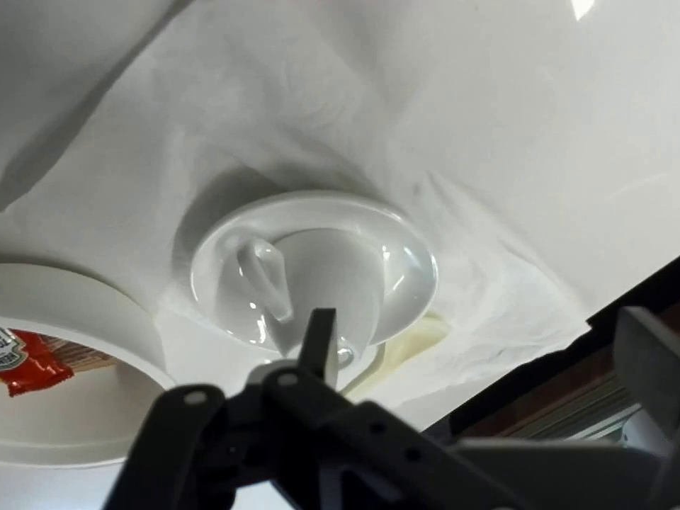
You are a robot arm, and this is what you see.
Operator: Looking at this photo, what's the depth of the plate at pixel <400, 244> in centimeters? Return JSON.
Robot: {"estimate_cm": 24.4}
Operator: Which one's nearer, the mug at pixel <331, 276> or the surface at <540, 428>? Return JSON.
Robot: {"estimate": "mug at pixel <331, 276>"}
Operator: Tell me how far into the scene the surface at <576, 307> sits, measured from the camera. I need it in centimeters. Return JSON.
Robot: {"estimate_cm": 30.3}
Operator: For the surface at <386, 103> and the surface at <423, 390>, whose distance to the camera is larger? Return JSON.
Robot: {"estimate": "surface at <423, 390>"}
Operator: Determine the distance from the plate at pixel <400, 244> to the mug at pixel <331, 276>. I need it in centimeters. Return JSON.
Robot: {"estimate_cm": 4.0}
Operator: Guess how far the surface at <408, 417> is from the lens. I need it in centimeters. Return JSON.
Robot: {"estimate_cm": 40.2}
Operator: Distance between the surface at <151, 244> and the surface at <540, 428> please
I need it in centimeters. Return JSON.
Robot: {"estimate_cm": 55.3}
